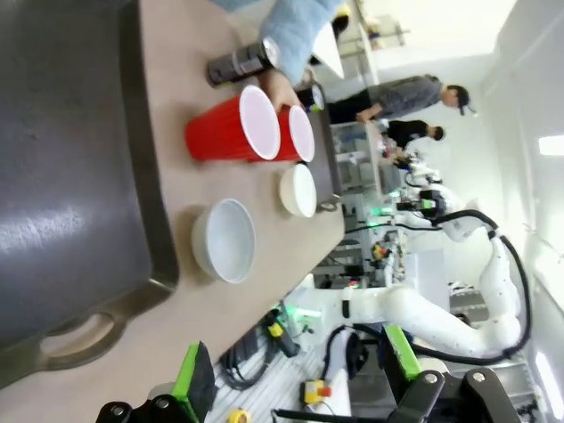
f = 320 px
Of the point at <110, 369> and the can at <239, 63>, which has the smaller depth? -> point at <110, 369>
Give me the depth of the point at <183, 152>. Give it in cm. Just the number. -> 43.4
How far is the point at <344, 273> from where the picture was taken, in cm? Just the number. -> 349.8
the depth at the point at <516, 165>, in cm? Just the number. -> 328.0
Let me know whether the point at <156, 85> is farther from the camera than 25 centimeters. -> Yes
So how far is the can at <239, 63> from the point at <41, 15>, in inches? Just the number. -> 11.6
